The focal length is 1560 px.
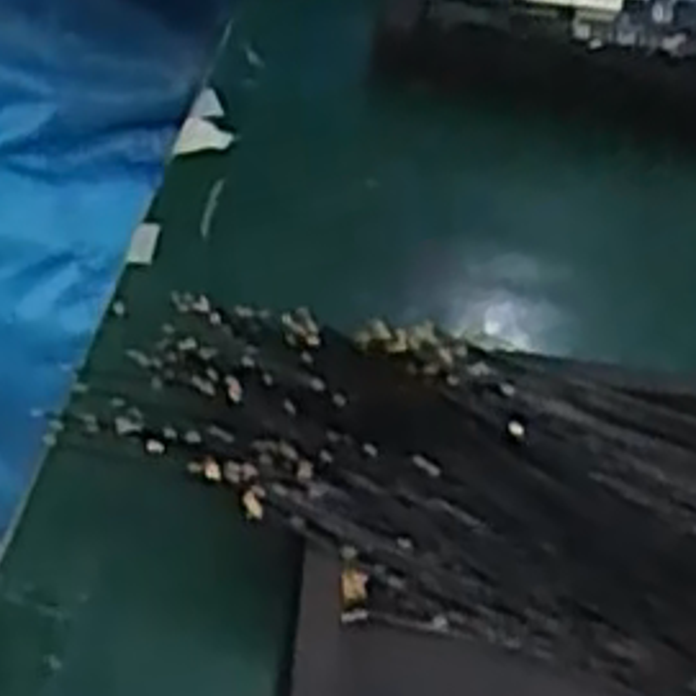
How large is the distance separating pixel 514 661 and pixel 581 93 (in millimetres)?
262

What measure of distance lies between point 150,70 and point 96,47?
0.103 ft

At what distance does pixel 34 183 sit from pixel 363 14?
300 mm

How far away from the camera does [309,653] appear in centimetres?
34.8

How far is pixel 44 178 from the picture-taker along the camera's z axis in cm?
83.4

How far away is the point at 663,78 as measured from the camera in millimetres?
558

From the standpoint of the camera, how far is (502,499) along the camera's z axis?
383mm

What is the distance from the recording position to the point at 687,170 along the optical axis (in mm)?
537

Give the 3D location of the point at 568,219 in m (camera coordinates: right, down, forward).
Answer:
(0.074, -0.043, 0.523)

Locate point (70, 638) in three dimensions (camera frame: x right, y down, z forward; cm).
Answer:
(-6.5, 6.7, 36.4)

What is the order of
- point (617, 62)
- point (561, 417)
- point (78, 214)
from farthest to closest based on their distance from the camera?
1. point (78, 214)
2. point (617, 62)
3. point (561, 417)

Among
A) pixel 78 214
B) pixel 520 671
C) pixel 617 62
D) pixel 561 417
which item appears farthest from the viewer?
pixel 78 214

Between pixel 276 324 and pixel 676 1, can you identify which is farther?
pixel 676 1

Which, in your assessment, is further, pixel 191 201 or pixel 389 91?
pixel 389 91

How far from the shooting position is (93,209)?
2.759 ft

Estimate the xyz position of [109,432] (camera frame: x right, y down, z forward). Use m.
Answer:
(-0.060, 0.021, 0.388)

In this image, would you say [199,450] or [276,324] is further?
[276,324]

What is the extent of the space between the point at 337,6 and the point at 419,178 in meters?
0.110

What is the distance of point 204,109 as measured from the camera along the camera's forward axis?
0.545m

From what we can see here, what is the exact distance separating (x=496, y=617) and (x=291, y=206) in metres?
0.199

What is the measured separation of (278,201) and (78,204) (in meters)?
0.342

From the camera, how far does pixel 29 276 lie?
2.709ft

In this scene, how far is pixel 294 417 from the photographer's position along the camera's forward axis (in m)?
0.390
